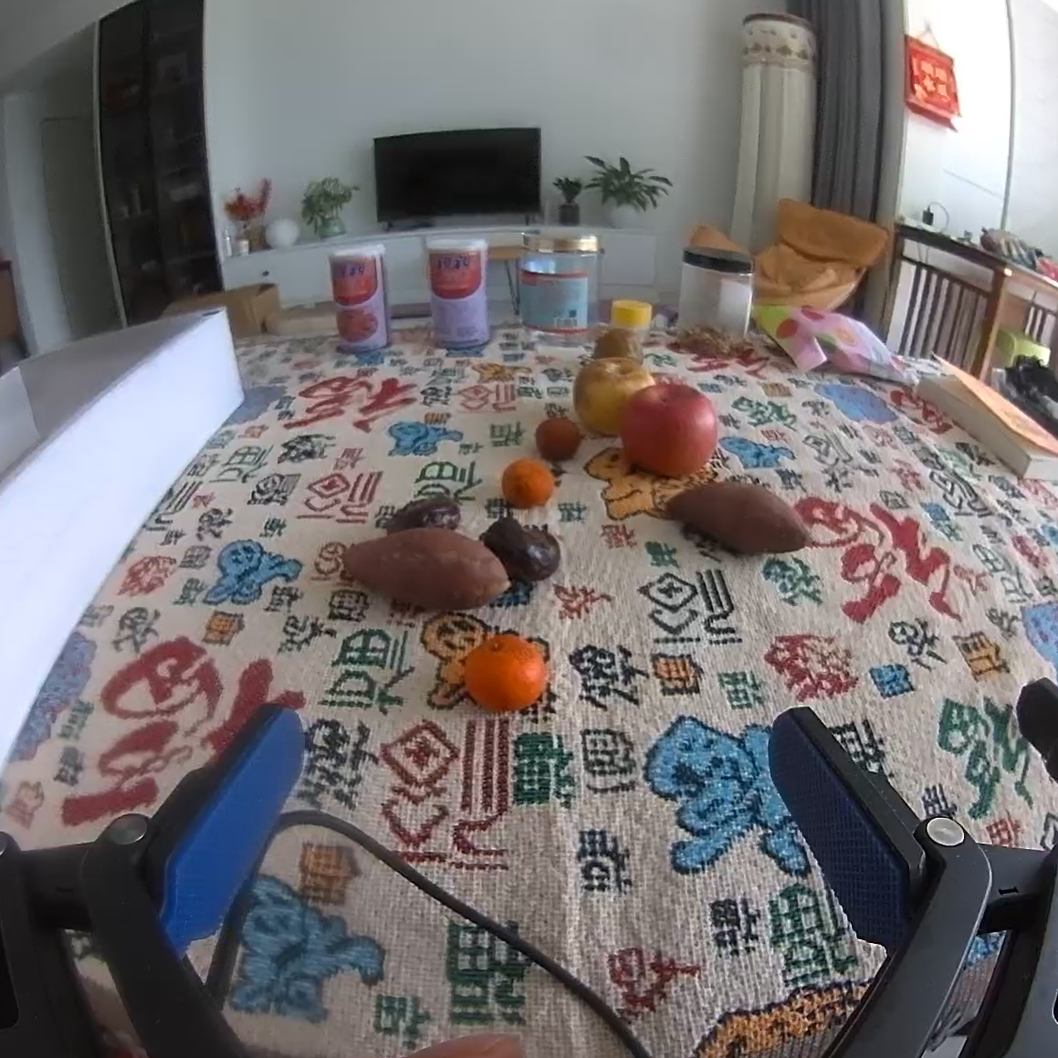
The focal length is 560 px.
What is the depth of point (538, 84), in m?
2.185
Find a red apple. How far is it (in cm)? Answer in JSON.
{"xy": [668, 424], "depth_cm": 35.0}
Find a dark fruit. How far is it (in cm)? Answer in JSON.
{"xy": [527, 551], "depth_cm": 27.9}
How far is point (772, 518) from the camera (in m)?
0.293
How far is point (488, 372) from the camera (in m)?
0.536
